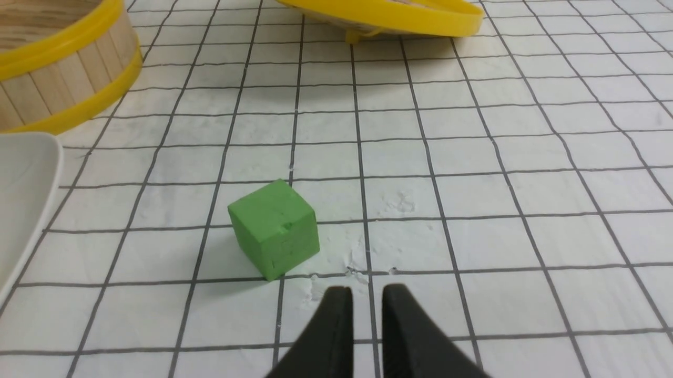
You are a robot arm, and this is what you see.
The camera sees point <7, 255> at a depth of 26.7 cm.
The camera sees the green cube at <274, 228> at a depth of 24.2 cm.
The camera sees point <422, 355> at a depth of 8.3 cm.
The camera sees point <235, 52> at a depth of 45.2 cm.
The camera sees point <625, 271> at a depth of 26.1 cm.
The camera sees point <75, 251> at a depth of 28.0 cm.
